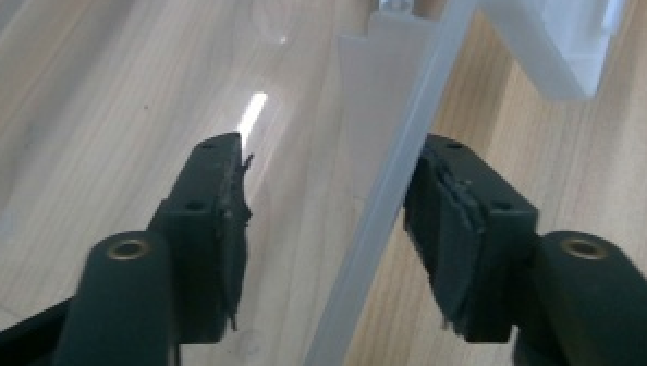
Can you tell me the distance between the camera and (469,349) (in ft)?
0.513

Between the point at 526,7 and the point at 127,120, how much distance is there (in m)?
0.160

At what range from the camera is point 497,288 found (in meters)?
0.077

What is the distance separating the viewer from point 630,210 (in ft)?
0.558

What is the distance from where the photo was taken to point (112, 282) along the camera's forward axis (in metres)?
0.065

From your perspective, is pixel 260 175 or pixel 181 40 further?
pixel 181 40

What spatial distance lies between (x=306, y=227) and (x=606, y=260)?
0.115 metres

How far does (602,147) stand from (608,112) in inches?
0.60

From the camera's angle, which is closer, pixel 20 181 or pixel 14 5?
pixel 20 181

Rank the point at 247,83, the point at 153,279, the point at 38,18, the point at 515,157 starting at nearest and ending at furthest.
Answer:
the point at 153,279
the point at 515,157
the point at 247,83
the point at 38,18

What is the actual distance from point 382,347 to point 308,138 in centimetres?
8.3

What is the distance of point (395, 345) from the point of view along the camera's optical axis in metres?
0.158

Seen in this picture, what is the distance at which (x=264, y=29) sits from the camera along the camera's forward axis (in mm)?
212

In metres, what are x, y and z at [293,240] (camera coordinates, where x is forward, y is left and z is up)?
(0.174, 0.012, -0.021)

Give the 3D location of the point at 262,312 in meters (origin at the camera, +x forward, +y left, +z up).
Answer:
(0.166, 0.022, -0.046)

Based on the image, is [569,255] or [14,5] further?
[14,5]

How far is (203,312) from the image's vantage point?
0.266 feet

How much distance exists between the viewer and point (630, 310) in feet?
0.201

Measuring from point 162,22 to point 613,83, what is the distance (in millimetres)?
194

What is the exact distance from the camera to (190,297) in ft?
0.263

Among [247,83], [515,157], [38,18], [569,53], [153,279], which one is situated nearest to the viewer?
[153,279]

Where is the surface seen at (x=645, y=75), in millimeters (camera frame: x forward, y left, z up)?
(189, -123, 42)
